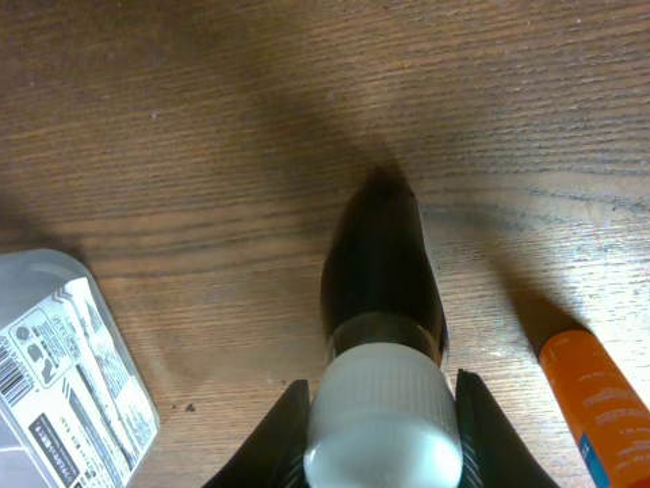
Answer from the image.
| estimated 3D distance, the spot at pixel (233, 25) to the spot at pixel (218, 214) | 3 inches. |
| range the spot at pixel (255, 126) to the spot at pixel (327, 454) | 5 inches. |
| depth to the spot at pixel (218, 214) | 7 inches. |
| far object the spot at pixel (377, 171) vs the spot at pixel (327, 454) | The spot at pixel (377, 171). |
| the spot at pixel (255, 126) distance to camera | 7 inches. |
